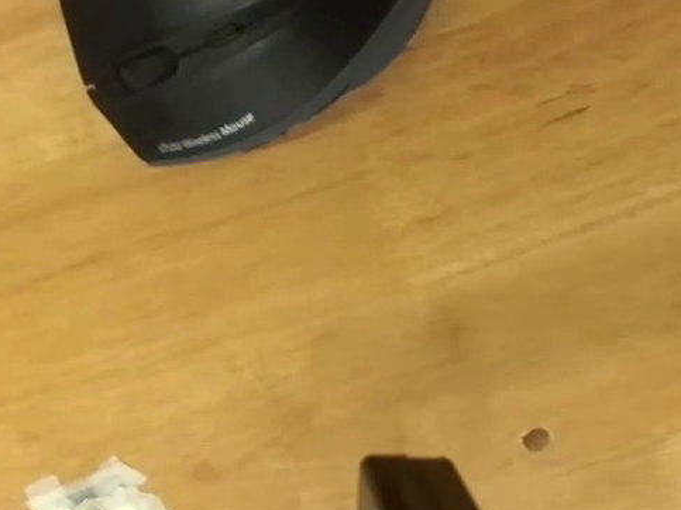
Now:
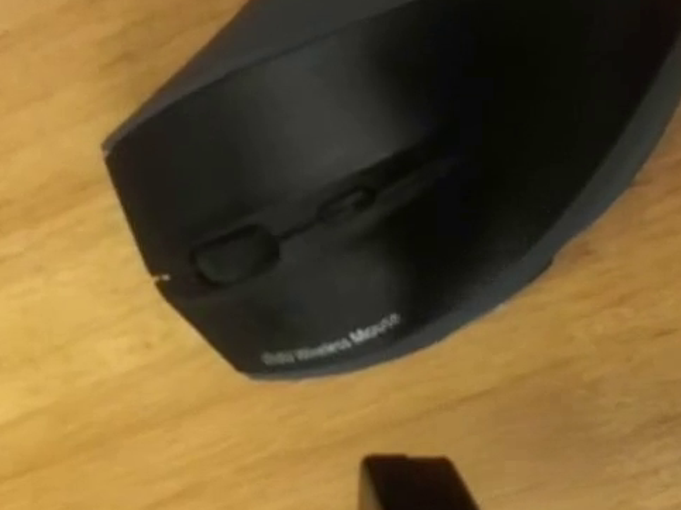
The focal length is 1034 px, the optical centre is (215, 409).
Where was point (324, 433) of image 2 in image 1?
[199, 216]
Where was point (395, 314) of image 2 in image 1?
[250, 115]
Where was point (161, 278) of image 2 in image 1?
[90, 87]
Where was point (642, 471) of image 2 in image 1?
[409, 256]
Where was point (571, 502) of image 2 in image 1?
[362, 277]
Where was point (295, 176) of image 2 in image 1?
[191, 14]
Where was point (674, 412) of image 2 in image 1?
[431, 214]
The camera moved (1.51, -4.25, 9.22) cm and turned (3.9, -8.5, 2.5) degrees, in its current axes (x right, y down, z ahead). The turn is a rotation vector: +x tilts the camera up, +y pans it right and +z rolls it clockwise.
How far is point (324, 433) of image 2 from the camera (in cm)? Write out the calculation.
Same point in image 1: (199, 216)
Lens distortion: small
Corrected for the turn = (199, 216) rotated by (-3.9, 8.5, -2.5) degrees = (346, 284)
Parallax in y = 284 − 433 = -149 px
Pixels from centre = 284 − 409 = -125 px
Depth = (focal length × move down − pixels from centre × move ahead) / parallax = (1034 × (-4.25) − (-125) × 9.22) / (-149) = (-4394.5 − (-1152.5)) / (-149) = -3242 / (-149) = 21.8 cm
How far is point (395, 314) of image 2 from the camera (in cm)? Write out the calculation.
Same point in image 1: (250, 115)
Lens distortion: small
Corrected for the turn = (250, 115) rotated by (-3.9, 8.5, -2.5) degrees = (392, 181)
Parallax in y = 181 − 314 = -133 px
Pixels from centre = 181 − 409 = -228 px
Depth = (focal length × move down − pixels from centre × move ahead) / parallax = (1034 × (-4.25) − (-228) × 9.22) / (-133) = (-4394.5 − (-2102.16)) / (-133) = -2292.34 / (-133) = 17.2 cm
